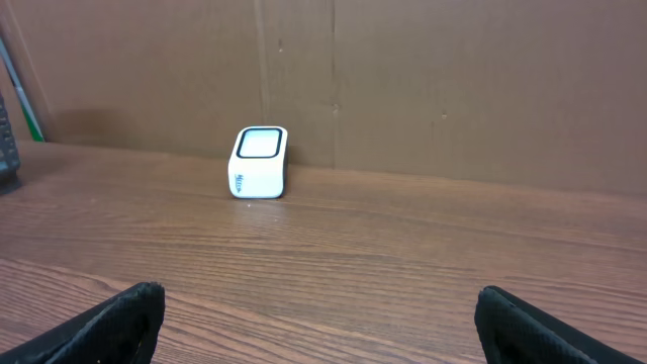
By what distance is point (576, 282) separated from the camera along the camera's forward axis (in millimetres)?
357

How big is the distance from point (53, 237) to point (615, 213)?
2.672 feet

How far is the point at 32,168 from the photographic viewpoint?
692mm

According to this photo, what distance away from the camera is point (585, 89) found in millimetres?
492

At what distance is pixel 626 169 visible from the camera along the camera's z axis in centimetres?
52.0

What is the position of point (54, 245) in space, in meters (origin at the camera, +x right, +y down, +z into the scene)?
(-0.360, 0.087, 0.438)

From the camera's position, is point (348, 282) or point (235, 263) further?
point (235, 263)

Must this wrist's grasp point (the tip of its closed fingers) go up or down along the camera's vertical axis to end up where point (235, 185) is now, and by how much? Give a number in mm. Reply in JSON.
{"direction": "up", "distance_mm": 27}

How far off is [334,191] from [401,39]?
27.4cm

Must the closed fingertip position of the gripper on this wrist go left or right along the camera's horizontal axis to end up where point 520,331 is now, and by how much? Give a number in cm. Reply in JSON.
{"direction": "right", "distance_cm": 4.6}

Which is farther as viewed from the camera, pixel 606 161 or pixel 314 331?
pixel 606 161

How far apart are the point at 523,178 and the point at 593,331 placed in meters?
0.322

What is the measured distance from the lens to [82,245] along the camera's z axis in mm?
437

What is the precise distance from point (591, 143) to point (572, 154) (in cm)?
3.0

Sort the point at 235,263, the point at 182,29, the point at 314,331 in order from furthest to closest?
the point at 182,29 → the point at 235,263 → the point at 314,331

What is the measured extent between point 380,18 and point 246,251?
419 millimetres

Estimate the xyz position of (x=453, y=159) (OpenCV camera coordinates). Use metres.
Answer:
(0.239, -0.039, 0.590)

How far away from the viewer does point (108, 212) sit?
51.5cm

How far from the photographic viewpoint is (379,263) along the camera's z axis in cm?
39.2

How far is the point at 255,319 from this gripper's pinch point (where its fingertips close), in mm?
255

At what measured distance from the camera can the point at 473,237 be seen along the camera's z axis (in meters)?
0.436

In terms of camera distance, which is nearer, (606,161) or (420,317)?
(420,317)

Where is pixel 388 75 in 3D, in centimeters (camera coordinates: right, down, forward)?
(11.7, -18.1, 56.3)

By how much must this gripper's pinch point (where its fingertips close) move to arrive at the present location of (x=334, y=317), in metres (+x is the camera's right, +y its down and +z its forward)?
(0.013, 0.099, 0.225)

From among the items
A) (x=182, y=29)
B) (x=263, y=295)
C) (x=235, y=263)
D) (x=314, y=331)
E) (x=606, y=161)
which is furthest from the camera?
(x=182, y=29)

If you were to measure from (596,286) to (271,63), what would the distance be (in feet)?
1.893

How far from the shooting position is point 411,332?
0.995 feet
